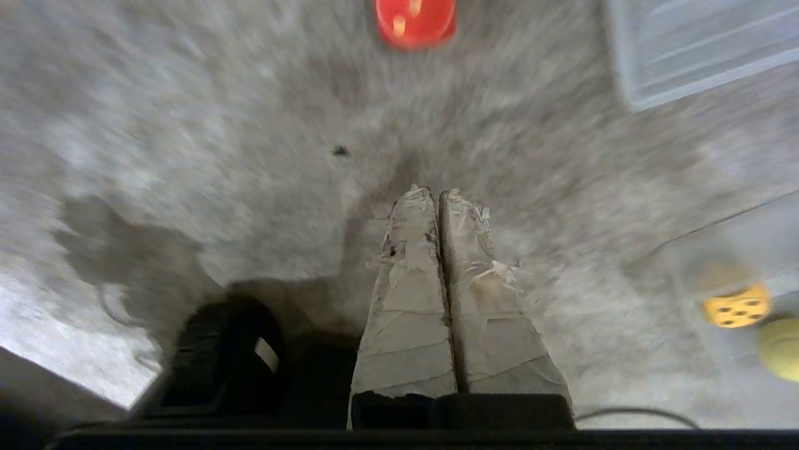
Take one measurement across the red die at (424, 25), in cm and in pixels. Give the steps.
Actual size ≈ 4.8 cm
Edges: (377, 25), (455, 25)
Size in the image = 455 - 377 = 78 px
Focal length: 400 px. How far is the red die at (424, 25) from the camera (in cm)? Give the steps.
Depth = focal length * actual size / size in the image = 400 * 4.8 / 78 = 24.6 cm
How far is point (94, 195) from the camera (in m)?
0.420
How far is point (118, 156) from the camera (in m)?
0.385
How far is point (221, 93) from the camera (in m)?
0.334
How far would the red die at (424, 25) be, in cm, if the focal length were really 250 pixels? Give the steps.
Depth = focal length * actual size / size in the image = 250 * 4.8 / 78 = 15.4 cm
